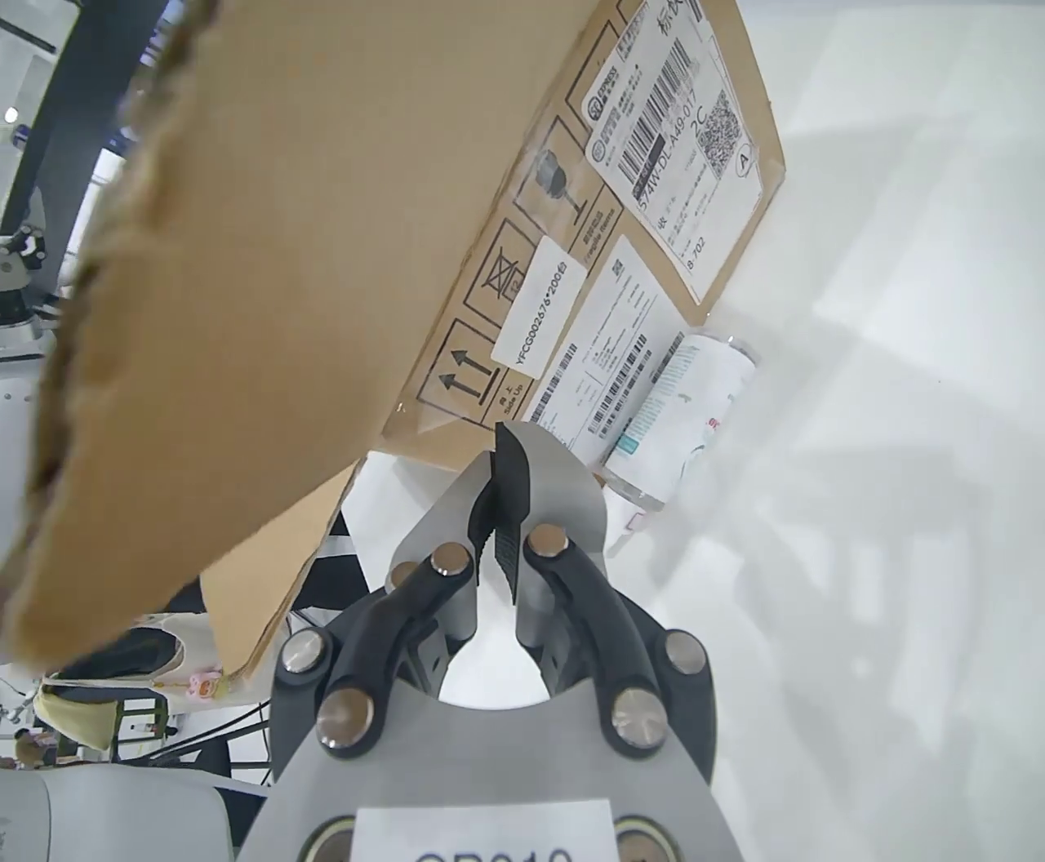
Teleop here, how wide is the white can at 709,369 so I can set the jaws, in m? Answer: Around 0.039 m across.
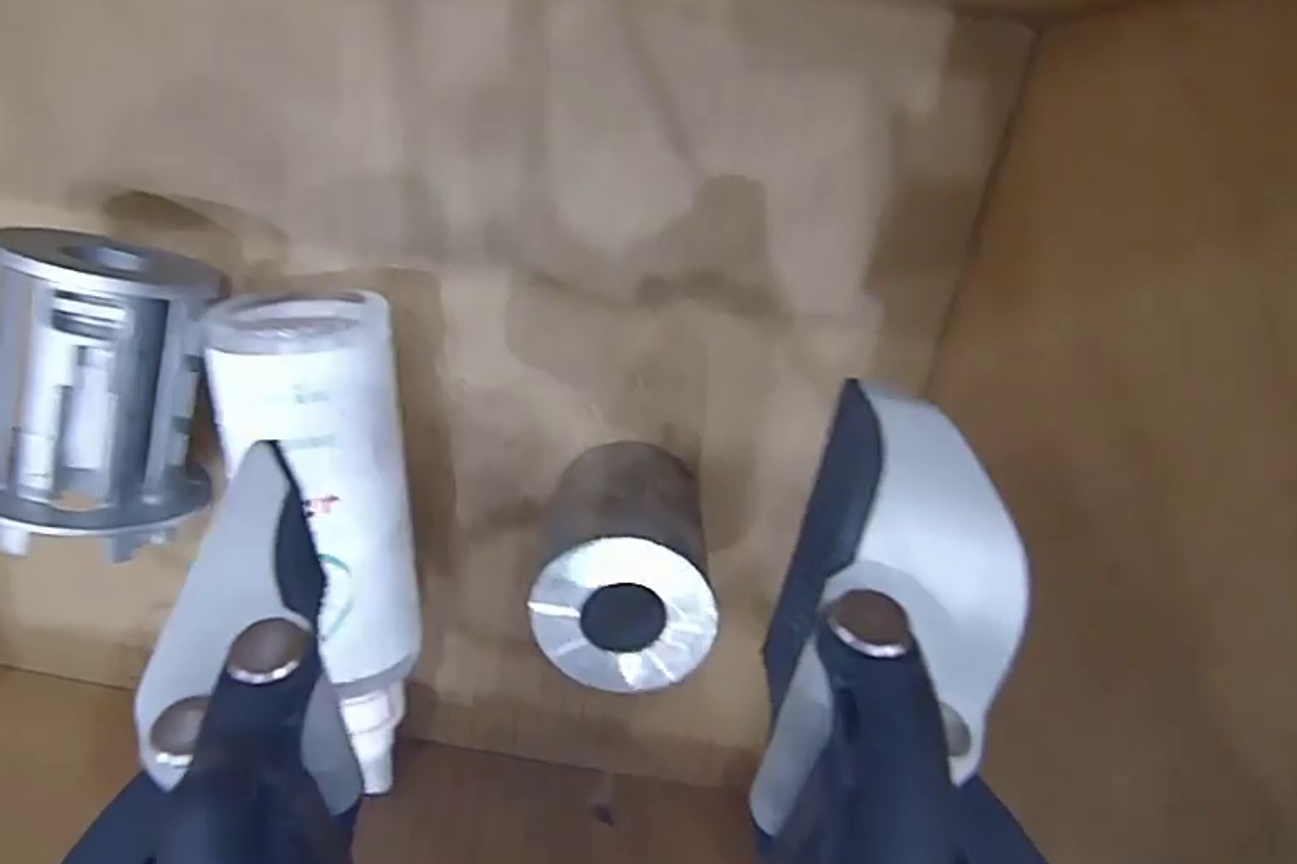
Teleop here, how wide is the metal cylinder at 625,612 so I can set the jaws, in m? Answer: Around 0.034 m across.
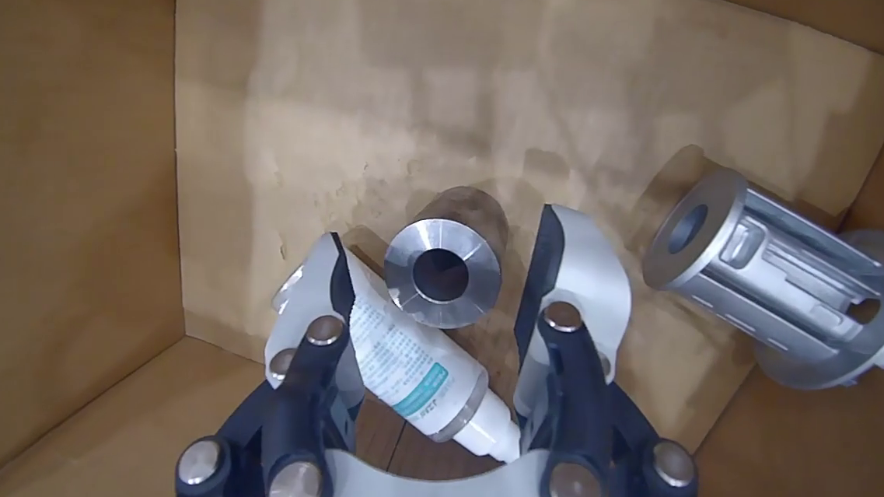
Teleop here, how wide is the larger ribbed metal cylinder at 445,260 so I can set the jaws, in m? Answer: Around 0.037 m across.
